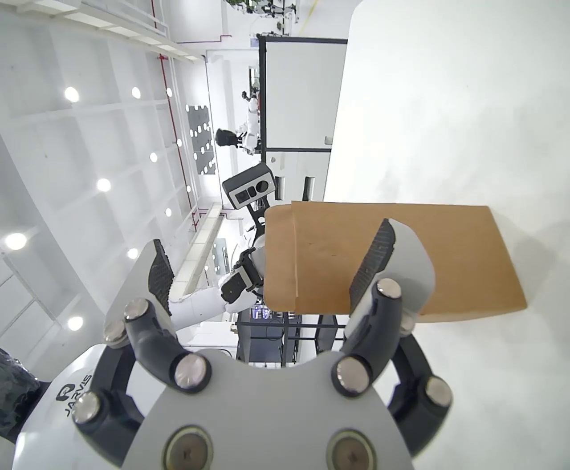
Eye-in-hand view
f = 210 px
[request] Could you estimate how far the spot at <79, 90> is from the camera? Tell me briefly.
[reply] The z-distance from the camera to the spot at <79, 90> is 375.8 cm.
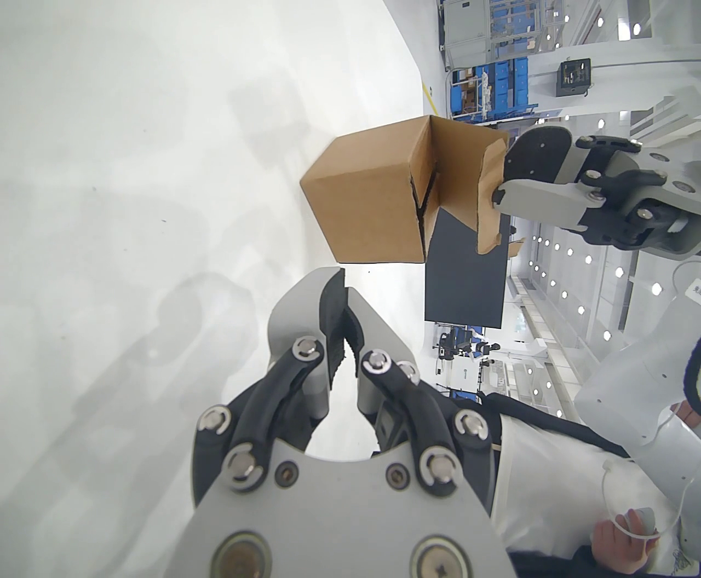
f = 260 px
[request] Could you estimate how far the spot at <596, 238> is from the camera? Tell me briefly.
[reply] The z-distance from the camera to the spot at <596, 238> is 15.1 cm.
